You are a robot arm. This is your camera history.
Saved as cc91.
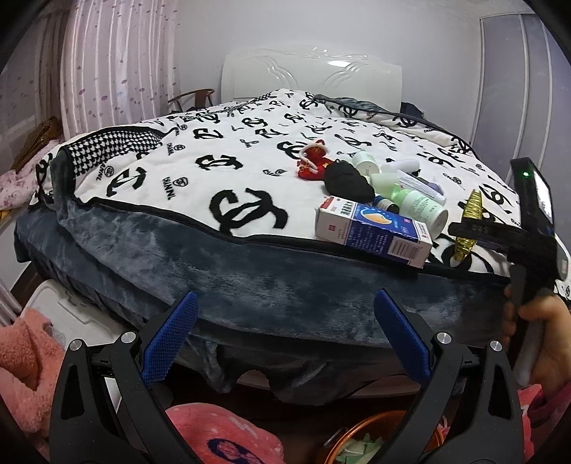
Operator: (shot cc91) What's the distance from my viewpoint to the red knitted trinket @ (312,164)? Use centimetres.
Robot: Around 33.3cm.
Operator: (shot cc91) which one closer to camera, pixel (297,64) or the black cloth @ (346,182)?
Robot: The black cloth @ (346,182).
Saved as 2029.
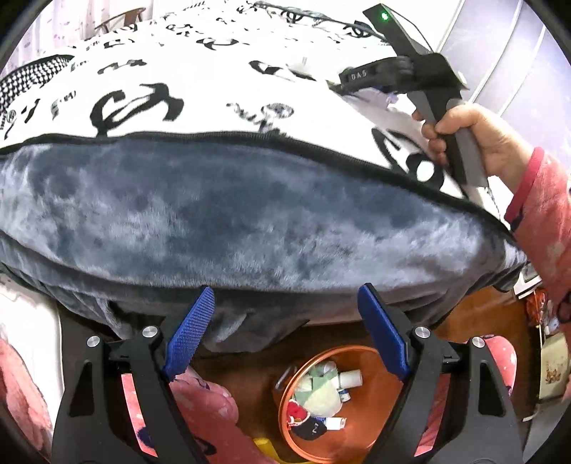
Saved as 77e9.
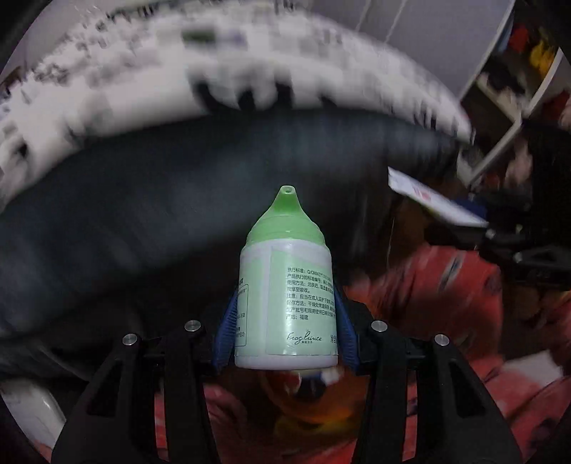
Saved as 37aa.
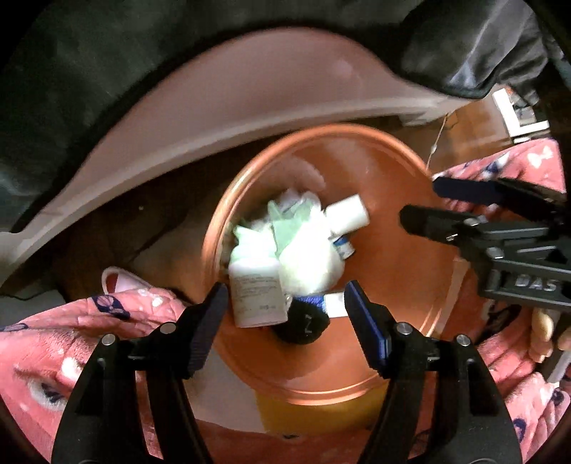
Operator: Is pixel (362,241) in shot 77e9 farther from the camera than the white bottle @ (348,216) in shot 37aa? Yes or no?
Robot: Yes.
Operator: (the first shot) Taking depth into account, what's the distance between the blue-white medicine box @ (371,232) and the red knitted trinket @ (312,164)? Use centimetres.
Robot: Around 18.2cm.
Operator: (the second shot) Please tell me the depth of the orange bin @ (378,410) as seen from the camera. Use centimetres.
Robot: Around 31.4cm.
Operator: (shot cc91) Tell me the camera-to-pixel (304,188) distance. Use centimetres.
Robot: Around 32.0cm.
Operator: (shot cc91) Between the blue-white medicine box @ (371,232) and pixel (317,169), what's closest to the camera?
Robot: The blue-white medicine box @ (371,232).
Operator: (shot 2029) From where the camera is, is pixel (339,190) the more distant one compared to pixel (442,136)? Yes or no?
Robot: No.
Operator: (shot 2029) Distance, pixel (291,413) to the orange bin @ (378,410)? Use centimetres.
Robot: Around 18.5cm.
